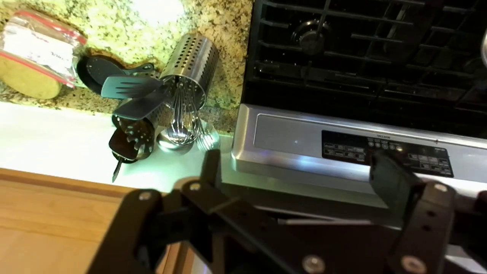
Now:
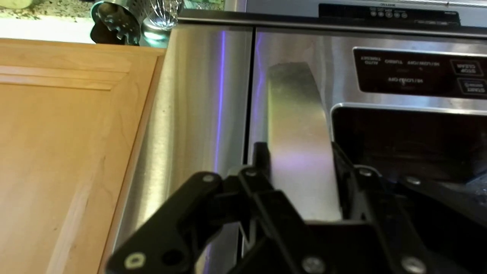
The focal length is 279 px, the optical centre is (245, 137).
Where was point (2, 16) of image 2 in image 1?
[26, 104]
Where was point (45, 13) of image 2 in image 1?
[67, 105]
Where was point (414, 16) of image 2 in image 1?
[407, 148]
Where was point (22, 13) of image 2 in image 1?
[45, 104]
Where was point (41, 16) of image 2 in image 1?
[62, 107]
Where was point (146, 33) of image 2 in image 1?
[160, 142]
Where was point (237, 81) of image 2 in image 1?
out of view
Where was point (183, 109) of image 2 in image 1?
out of view
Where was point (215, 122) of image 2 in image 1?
out of view
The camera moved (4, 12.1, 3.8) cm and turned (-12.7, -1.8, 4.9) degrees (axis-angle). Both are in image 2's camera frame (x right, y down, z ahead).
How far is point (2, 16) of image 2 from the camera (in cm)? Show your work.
Same point in image 1: (26, 104)
Lens distortion: small
With the camera's turn undone = (26, 104) rotated by (12.7, 1.8, -4.9) degrees = (26, 60)
Parallax in y = 60 - 16 = 44 px
Pixels from centre = 60 - 137 = -77 px
Depth = (focal length * move down - pixels from centre * move ahead) / parallax = (279 * 12.1 - (-77) * 3.8) / 44 = (3375.9 - (-292.6)) / 44 = 3668.5 / 44 = 83.4 cm
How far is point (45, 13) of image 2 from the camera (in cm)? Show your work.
Same point in image 1: (67, 105)
Lens distortion: small
With the camera's turn undone = (67, 105) rotated by (12.7, 1.8, -4.9) degrees = (67, 57)
Parallax in y = 57 - 13 = 44 px
Pixels from centre = 57 - 137 = -80 px
Depth = (focal length * move down - pixels from centre * move ahead) / parallax = (279 * 12.1 - (-80) * 3.8) / 44 = (3375.9 - (-304)) / 44 = 3679.9 / 44 = 83.6 cm
